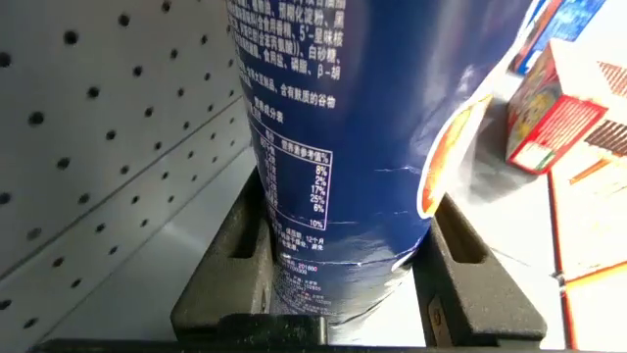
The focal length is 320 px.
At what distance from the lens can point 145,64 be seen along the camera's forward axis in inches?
6.39

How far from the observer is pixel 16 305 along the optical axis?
148 mm

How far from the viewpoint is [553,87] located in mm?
304

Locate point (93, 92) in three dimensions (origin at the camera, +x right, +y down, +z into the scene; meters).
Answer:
(-0.100, -0.040, 0.145)

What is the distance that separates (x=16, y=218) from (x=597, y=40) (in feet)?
1.98

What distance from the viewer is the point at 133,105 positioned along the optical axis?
6.53 inches

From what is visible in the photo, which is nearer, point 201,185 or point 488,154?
point 201,185

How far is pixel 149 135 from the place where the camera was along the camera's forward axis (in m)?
0.18

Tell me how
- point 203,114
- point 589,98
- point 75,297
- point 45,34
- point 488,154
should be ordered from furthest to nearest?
point 488,154 > point 589,98 > point 203,114 > point 75,297 > point 45,34

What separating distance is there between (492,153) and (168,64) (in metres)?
0.33

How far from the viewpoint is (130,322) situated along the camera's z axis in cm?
18.2

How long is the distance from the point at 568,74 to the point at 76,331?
438 millimetres

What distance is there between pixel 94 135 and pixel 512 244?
1.005 ft

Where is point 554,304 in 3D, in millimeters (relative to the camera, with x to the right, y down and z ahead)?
(180, 92, 236)

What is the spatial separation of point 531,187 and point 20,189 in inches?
15.36

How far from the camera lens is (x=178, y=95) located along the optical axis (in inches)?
7.73

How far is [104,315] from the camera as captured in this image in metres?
0.18

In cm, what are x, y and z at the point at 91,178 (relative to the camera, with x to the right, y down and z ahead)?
(-11.1, -0.1, 15.9)

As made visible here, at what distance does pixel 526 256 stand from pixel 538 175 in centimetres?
11.5

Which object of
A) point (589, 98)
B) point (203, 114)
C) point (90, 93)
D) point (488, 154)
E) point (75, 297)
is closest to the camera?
point (90, 93)

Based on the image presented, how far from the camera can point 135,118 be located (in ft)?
0.56

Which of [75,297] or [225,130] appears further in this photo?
[225,130]
